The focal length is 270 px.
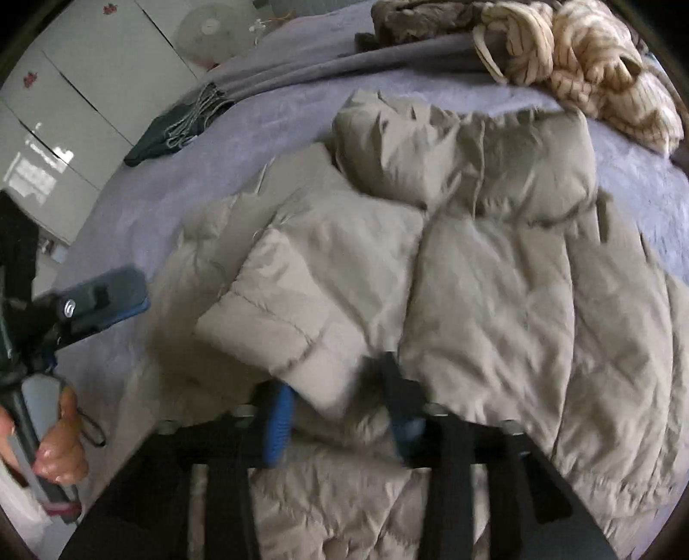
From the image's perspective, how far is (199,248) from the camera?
0.23 m

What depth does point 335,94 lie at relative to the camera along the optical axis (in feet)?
1.08

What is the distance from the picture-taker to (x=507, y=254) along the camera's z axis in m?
0.14

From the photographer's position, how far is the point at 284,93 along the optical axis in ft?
1.27

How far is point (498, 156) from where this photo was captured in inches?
5.36

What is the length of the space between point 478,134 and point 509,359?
0.15 m

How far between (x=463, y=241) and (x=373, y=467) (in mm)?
140

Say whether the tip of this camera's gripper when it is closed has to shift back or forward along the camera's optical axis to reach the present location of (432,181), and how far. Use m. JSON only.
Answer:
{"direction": "forward", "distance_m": 0.029}

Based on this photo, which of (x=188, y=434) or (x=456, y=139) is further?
(x=456, y=139)

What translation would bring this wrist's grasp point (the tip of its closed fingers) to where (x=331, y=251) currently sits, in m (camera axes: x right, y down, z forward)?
(-0.004, -0.057, 0.002)

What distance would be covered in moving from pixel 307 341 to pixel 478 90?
16.00 inches

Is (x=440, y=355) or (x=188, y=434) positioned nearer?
(x=188, y=434)

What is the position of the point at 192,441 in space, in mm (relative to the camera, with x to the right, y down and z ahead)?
(-44, 45, 63)

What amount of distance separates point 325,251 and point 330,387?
0.215 feet

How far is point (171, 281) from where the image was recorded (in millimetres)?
222

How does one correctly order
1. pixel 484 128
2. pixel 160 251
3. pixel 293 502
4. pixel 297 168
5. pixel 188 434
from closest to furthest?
pixel 188 434 → pixel 293 502 → pixel 484 128 → pixel 297 168 → pixel 160 251

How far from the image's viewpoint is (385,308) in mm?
128

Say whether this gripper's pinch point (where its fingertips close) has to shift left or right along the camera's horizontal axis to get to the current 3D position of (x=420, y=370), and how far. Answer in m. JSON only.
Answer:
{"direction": "right", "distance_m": 0.041}

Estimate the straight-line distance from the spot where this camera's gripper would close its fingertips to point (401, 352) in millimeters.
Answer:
33

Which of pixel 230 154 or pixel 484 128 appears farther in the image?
pixel 230 154

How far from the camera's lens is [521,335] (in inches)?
4.41

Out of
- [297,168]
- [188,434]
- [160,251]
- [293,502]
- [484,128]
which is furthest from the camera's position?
[160,251]

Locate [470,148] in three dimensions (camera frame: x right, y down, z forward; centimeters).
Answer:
(9.4, -10.2, 14.8)

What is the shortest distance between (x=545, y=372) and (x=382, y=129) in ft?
0.60

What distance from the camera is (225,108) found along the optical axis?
1.564 ft

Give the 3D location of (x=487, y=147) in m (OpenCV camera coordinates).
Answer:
(0.105, -0.101, 0.141)

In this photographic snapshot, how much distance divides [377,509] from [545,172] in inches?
8.69
